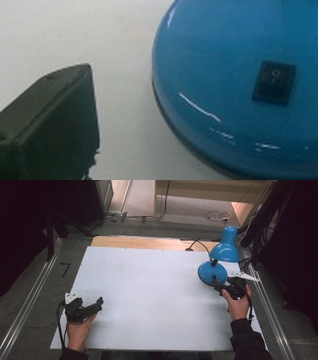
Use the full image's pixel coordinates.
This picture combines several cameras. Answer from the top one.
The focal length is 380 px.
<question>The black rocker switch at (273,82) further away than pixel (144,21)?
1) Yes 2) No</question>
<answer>2</answer>
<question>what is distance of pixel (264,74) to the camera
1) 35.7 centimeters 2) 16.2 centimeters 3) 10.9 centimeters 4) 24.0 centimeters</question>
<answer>2</answer>
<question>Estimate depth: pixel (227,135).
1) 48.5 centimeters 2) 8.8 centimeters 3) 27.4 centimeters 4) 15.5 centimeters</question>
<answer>4</answer>
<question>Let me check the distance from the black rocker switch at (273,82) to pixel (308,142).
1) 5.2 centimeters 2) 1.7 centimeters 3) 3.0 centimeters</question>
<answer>3</answer>
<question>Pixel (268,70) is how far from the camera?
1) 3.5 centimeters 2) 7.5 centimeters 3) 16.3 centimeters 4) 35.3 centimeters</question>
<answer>3</answer>
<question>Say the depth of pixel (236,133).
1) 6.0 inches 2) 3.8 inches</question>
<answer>1</answer>
